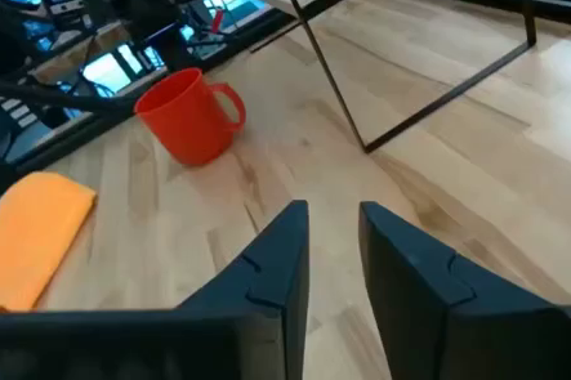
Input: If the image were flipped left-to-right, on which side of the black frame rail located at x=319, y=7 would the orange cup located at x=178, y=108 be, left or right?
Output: right
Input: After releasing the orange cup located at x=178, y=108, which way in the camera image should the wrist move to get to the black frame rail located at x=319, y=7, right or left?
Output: right
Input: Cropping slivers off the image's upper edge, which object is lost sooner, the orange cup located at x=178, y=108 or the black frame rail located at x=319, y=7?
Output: the black frame rail
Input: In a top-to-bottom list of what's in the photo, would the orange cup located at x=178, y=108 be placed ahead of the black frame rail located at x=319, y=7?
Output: no
